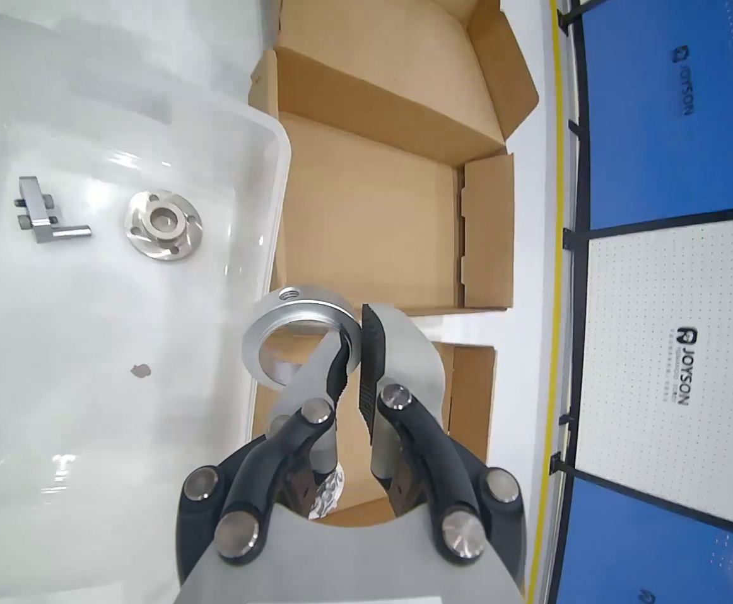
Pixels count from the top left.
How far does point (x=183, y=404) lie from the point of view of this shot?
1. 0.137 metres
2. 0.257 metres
2

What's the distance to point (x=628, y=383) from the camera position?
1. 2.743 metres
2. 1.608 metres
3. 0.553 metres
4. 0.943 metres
2

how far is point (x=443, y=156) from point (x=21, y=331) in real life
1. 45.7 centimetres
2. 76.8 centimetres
1

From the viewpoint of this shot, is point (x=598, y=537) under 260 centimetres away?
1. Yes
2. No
1

